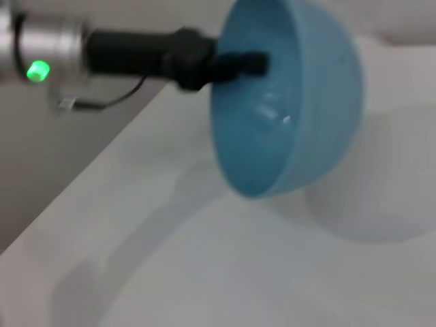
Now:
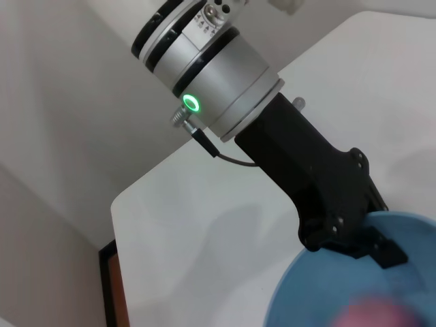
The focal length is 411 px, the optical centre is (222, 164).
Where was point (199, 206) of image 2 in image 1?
[84, 244]
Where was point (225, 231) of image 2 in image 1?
[110, 263]
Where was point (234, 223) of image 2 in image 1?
[119, 252]
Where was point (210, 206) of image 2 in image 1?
[96, 241]
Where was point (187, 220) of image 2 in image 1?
[72, 261]
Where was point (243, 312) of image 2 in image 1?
out of view
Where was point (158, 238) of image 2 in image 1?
[43, 288]
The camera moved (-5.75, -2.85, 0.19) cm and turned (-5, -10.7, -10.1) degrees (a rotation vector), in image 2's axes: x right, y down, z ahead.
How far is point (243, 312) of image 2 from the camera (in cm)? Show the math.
Same point in image 1: out of view, so can't triangulate
Depth ≈ 41.9 cm
